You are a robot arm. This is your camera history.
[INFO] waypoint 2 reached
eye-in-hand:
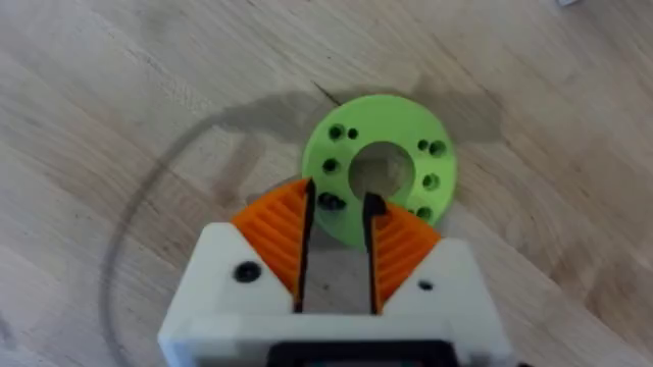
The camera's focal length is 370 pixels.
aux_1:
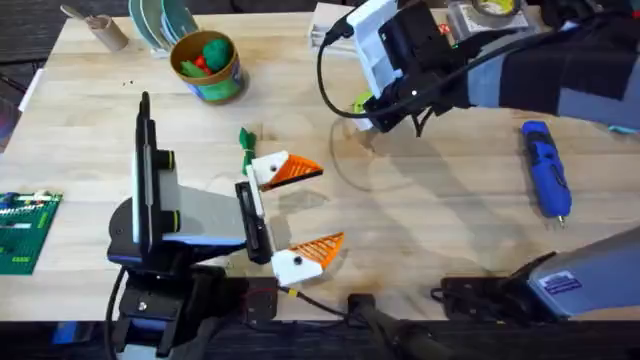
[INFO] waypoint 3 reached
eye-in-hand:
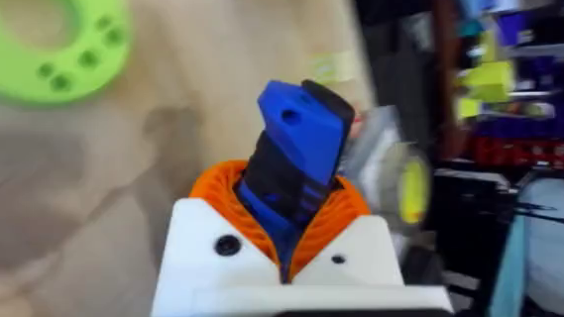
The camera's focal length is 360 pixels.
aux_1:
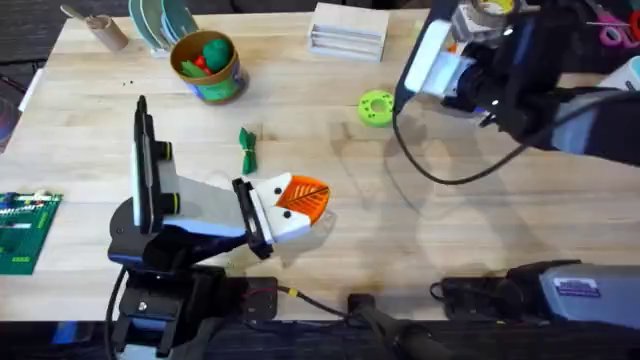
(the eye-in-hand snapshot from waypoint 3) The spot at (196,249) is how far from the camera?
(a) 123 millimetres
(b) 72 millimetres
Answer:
(a) 123 millimetres
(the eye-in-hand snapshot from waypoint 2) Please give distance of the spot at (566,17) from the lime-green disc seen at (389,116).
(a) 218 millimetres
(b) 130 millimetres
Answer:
(b) 130 millimetres
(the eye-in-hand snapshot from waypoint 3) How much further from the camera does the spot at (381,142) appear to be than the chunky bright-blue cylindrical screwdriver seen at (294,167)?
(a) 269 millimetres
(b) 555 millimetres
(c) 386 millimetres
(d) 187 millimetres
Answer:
(a) 269 millimetres
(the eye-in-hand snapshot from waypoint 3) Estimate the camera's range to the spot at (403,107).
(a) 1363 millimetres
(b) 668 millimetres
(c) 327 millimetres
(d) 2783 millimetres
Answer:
(d) 2783 millimetres
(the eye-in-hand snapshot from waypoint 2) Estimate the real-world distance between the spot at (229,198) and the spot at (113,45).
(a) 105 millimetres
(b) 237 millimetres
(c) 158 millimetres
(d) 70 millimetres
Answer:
(a) 105 millimetres
